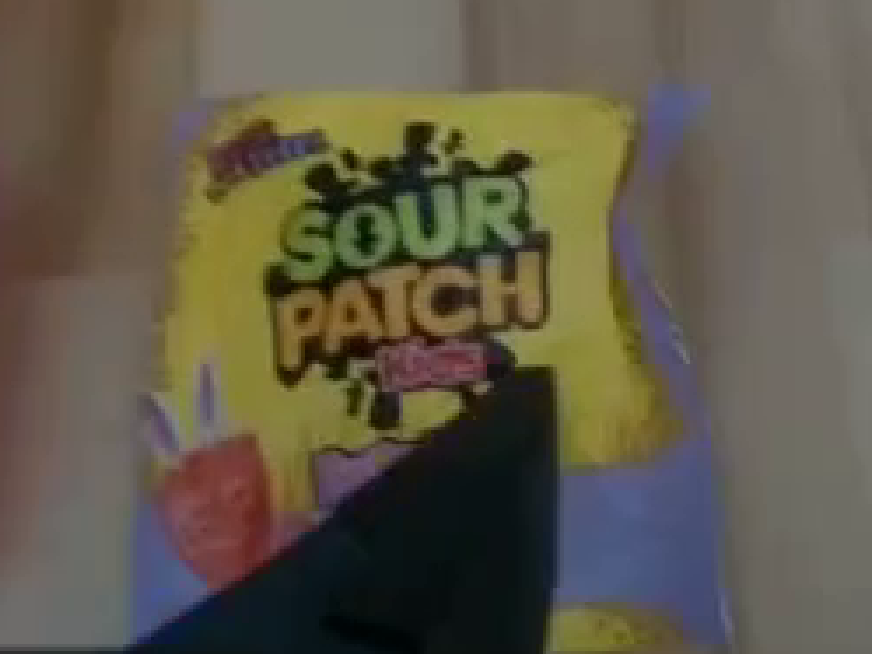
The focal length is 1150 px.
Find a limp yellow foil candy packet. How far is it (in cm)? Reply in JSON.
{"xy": [407, 243], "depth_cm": 15.3}
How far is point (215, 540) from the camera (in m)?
0.140
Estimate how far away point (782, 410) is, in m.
0.160
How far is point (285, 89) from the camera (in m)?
0.179
